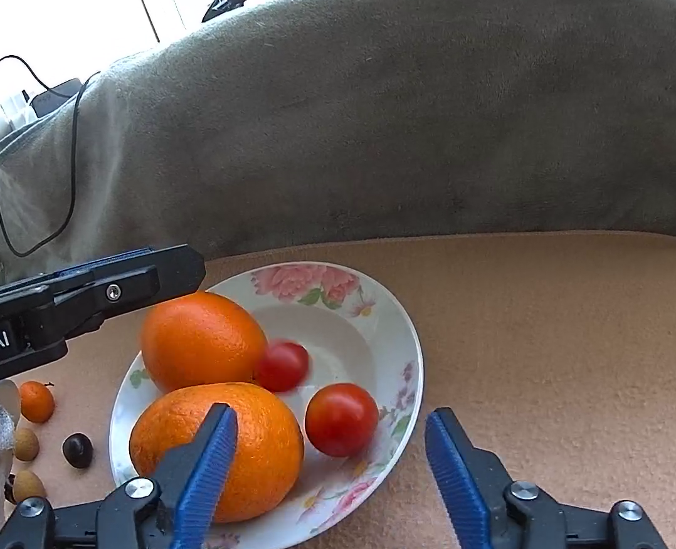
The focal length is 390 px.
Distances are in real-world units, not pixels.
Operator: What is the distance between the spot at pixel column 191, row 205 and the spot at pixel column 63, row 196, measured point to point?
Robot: About 6.0 inches apart.
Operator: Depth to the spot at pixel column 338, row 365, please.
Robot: Looks like 8.1 inches.
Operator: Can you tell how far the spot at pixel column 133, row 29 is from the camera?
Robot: Roughly 29.6 inches from the viewpoint.
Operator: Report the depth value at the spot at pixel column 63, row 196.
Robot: That's 11.3 inches.
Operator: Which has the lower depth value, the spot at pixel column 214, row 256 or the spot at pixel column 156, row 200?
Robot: The spot at pixel column 156, row 200 is nearer.
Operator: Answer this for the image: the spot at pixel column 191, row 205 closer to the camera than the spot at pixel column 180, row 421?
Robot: No
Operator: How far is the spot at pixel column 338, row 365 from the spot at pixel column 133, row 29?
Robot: approx 40.6 inches
